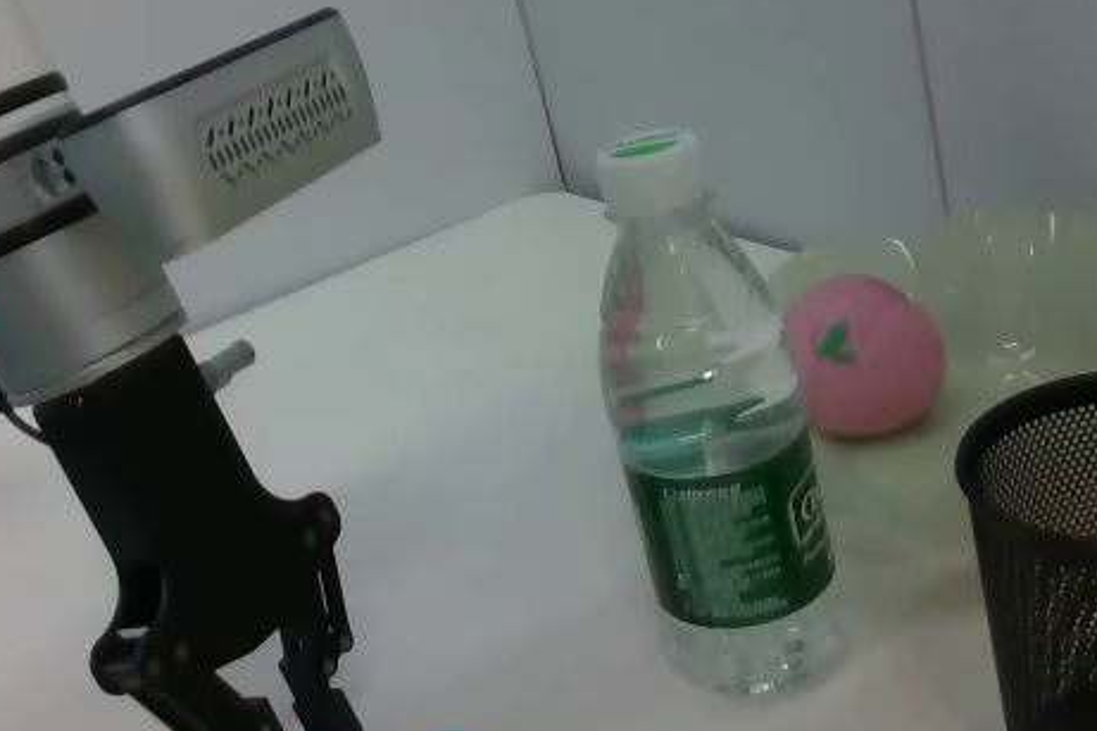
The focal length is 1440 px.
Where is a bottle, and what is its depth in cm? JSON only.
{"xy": [700, 379], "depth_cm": 42.2}
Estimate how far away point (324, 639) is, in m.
0.456
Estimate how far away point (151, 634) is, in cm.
40.6
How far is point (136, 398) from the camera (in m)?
0.403
